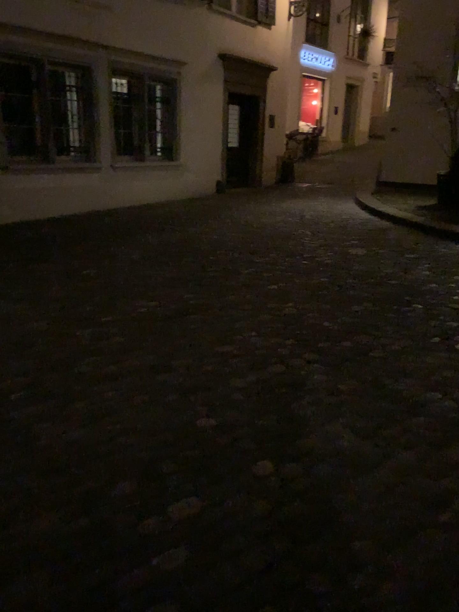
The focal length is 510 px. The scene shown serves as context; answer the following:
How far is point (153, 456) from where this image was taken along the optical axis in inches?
83.7

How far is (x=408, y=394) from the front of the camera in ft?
8.64

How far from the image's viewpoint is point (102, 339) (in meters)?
3.24

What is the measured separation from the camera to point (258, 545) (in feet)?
5.52

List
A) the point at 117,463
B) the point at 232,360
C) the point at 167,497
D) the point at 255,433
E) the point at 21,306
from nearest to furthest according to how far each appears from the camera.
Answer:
the point at 167,497, the point at 117,463, the point at 255,433, the point at 232,360, the point at 21,306

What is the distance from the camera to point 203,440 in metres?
2.24

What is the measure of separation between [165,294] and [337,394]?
1908mm

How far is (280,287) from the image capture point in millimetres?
4336

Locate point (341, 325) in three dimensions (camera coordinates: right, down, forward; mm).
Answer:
(783, 179, 3512)

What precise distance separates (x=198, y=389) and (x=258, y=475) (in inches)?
28.8

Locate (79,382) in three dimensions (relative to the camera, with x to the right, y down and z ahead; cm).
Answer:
(-80, 44, 271)

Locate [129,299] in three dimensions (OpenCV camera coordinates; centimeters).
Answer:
(-78, 0, 398)

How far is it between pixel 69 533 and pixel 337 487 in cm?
99

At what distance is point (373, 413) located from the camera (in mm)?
2457

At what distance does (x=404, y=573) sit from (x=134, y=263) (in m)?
3.88

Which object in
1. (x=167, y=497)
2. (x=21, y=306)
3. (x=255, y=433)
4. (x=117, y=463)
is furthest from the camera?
(x=21, y=306)

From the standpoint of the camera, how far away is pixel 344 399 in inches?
102

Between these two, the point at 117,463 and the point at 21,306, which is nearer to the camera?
the point at 117,463

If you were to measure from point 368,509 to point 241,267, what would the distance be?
10.7ft

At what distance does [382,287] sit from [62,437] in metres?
3.04

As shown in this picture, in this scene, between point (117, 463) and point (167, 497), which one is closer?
point (167, 497)

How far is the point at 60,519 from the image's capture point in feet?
5.88
